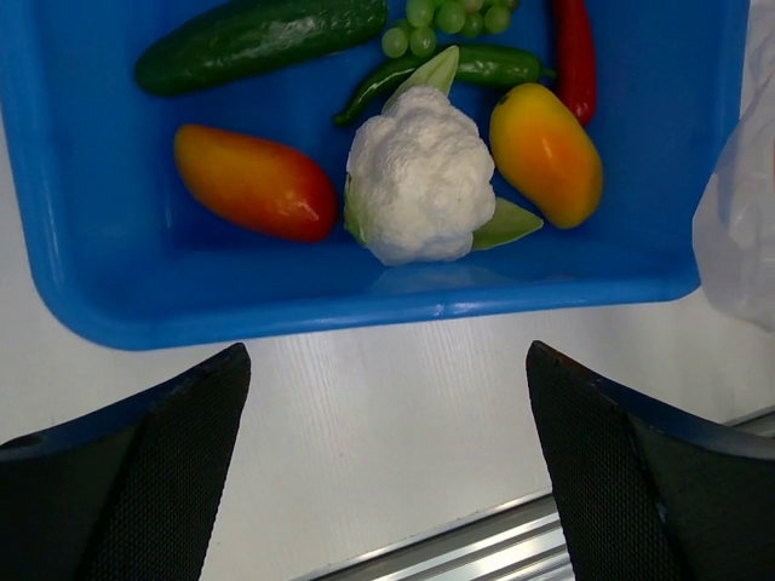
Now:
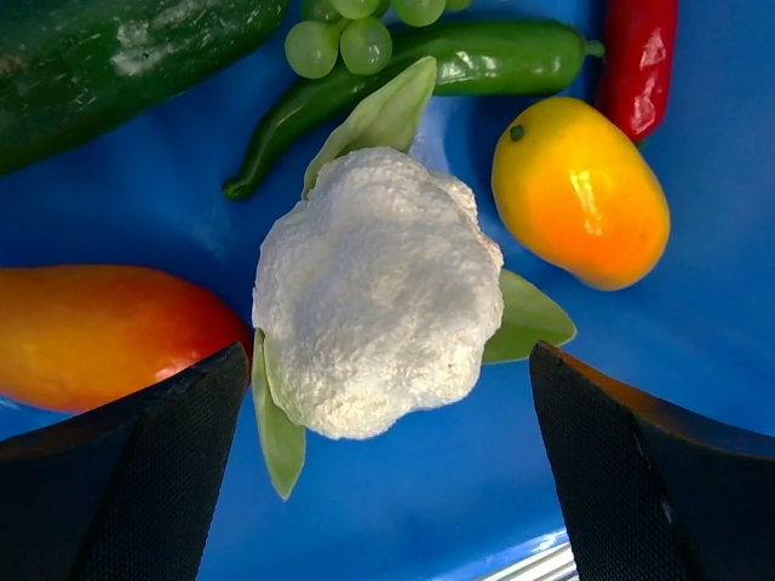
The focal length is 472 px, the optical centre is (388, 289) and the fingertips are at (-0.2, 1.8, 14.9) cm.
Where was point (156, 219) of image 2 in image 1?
[292, 130]
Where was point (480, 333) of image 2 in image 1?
[478, 178]
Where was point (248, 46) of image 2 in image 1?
[365, 34]
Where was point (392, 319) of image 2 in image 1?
[428, 156]
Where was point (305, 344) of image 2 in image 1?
[377, 172]
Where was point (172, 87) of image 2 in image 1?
[326, 47]
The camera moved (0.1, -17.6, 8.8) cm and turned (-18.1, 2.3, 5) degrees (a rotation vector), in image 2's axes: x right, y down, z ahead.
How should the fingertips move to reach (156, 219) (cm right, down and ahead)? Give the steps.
Match in image 1: (292, 130)
Lens distortion: small
Without the rotation = (292, 130) rotated by (18.1, -2.3, -5) degrees = (229, -53)
Disparity in y = -53 - 219 = -272 px
Pixels from centre = -53 - 289 = -342 px
Depth = (focal length * move down - pixels from centre * move ahead) / disparity = (472 * (-17.6) - (-342) * 8.8) / (-272) = (-8307.2 - (-3009.6)) / (-272) = -5297.6 / (-272) = 19.5 cm
Right of the camera = (x - centre x) * depth / focal length = (156 - 388) * 19.5 / 472 = -9.6 cm
Down from the camera = (y - centre y) * depth / focal length = (219 - 289) * 19.5 / 472 = -2.9 cm
Offset = (right, down, depth) - fingertips = (-9.6, -2.9, 19.5) - (-0.2, 1.8, 14.9) = (-9.4, -4.7, 4.6) cm
If I closed now, would that point be between the fingertips? no
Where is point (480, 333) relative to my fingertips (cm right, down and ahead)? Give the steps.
Match in image 1: (478, 178)
Lens distortion: small
Without the rotation = (478, 178) rotated by (18.1, -2.3, -5) degrees = (451, -5)
Disparity in y = -5 - 333 = -338 px
Pixels from centre = -5 - 289 = -294 px
Depth = (focal length * move down - pixels from centre * move ahead) / disparity = (472 * (-17.6) - (-294) * 8.8) / (-338) = (-8307.2 - (-2587.2)) / (-338) = -5720 / (-338) = 16.9 cm
Right of the camera = (x - centre x) * depth / focal length = (480 - 388) * 16.9 / 472 = 3.3 cm
Down from the camera = (y - centre y) * depth / focal length = (333 - 289) * 16.9 / 472 = 1.6 cm
Offset = (right, down, depth) - fingertips = (3.3, 1.6, 16.9) - (-0.2, 1.8, 14.9) = (3.5, -0.2, 2.0) cm
If I closed now, would that point be between the fingertips? maybe
